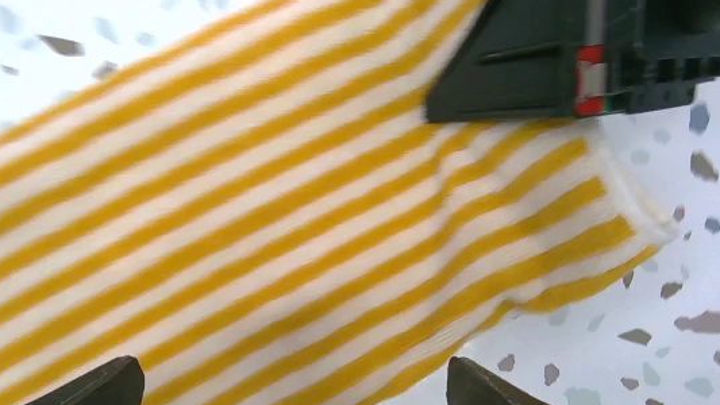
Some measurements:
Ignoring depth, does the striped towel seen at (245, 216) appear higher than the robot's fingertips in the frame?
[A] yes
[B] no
A
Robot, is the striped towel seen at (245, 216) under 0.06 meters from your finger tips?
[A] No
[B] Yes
A
